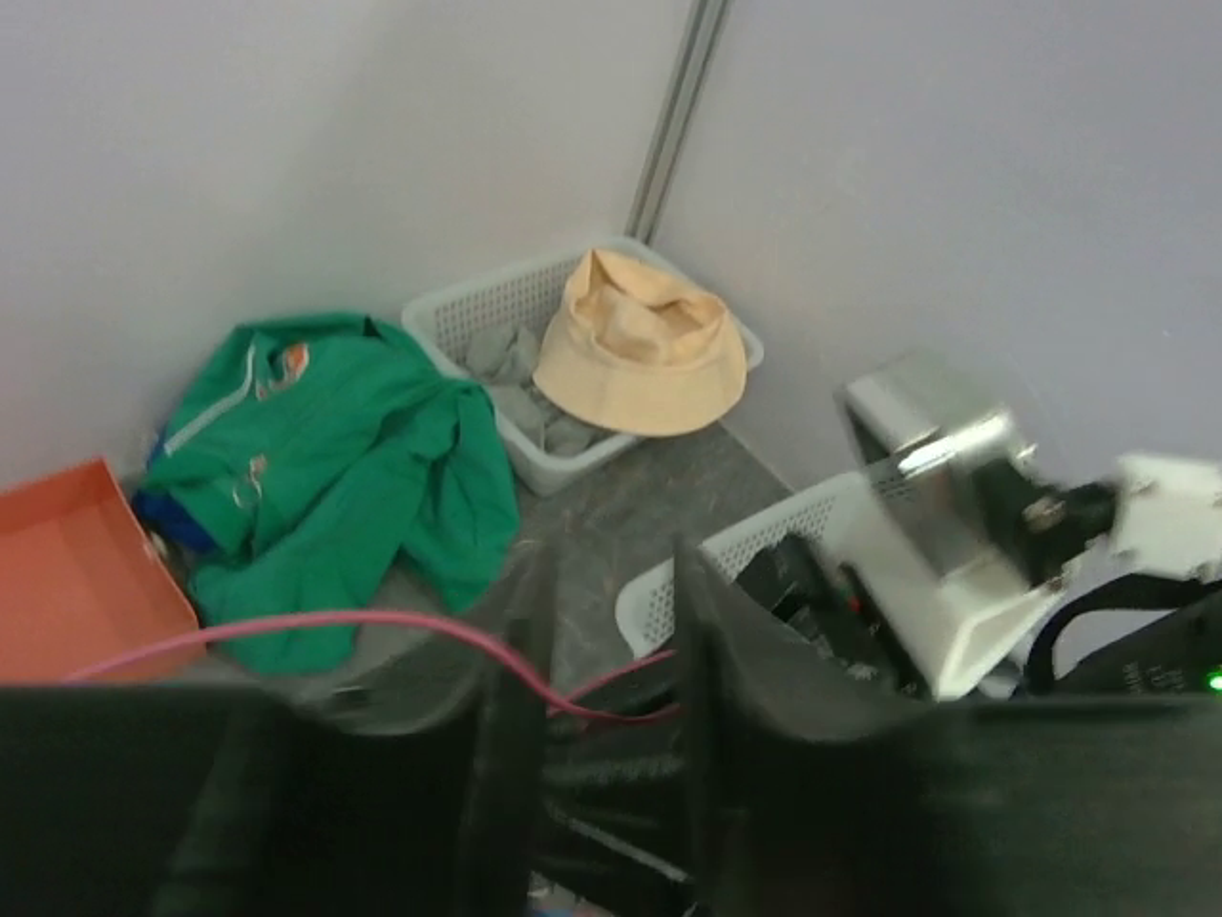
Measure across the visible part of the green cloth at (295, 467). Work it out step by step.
Real size ≈ 29.1 cm
Endpoints: (147, 476), (505, 456)
Apparent size = sqrt((505 - 147)^2 + (476 - 456)^2) = 359 px
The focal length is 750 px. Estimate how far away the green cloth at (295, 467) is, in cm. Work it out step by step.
Distance = focal length * real size / apparent size = 750 * 29.1 / 359 = 60.8 cm
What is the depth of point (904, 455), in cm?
16.2
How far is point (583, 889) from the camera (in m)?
0.198
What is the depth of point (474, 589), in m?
0.658
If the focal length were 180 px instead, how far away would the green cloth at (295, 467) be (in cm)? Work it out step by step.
Distance = focal length * real size / apparent size = 180 * 29.1 / 359 = 14.6 cm
